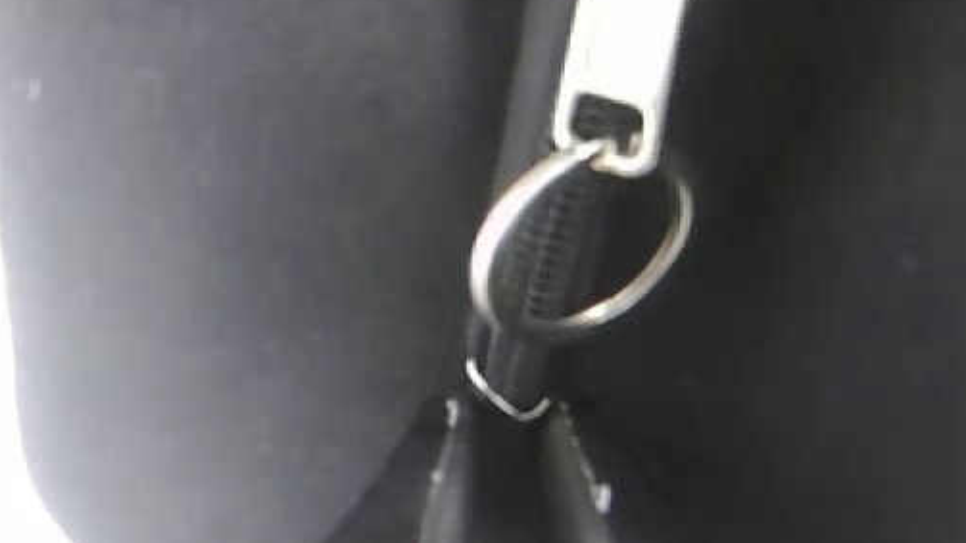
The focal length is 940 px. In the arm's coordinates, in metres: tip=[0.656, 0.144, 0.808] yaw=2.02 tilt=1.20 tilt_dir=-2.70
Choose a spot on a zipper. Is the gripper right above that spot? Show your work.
Zipper: at (534, 306)
Where the gripper would land: (509, 494)
Offset right in the image: about 0.002 m
Offset up in the image: about 0.008 m
Image right, in the arm's axes = (cos(yaw), sin(yaw)) = (cos(2.02), sin(2.02)) = (-0.434, 0.901)
Image up, in the arm's axes = (-sin(yaw), cos(yaw)) = (-0.901, -0.434)
Move = offset right * image right + offset up * image up = 0.002 * (-0.434, 0.901) + 0.008 * (-0.901, -0.434) = (-0.008, -0.002) m
Target = tip + move = (0.656, 0.144) + (-0.008, -0.002) = (0.648, 0.142) m
Length of the move = sqrt((-0.008)^2 + (-0.002)^2) = 0.008 m
Lined up (within 0.02 m)? 0.008 < 0.02, so yes
